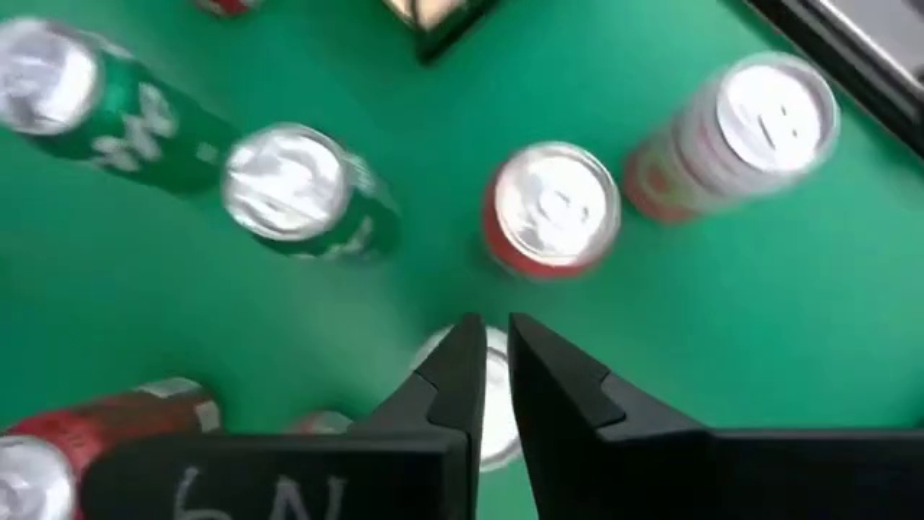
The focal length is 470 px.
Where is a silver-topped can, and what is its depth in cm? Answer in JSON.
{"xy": [748, 137], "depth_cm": 20.7}
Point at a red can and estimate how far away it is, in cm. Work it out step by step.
Pixel: (553, 207)
Opposite edges: (551, 143), (551, 278)
Apparent size = 278 - 143 = 135 px
Real size ≈ 6.0 cm
Distance from the camera = focal length × real size / apparent size = 470 × 6.0 / 135 = 20.9 cm
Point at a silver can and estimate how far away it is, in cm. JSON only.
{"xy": [36, 475], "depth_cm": 19.9}
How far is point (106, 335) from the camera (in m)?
0.322
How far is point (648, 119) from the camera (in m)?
0.332
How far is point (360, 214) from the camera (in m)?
0.225
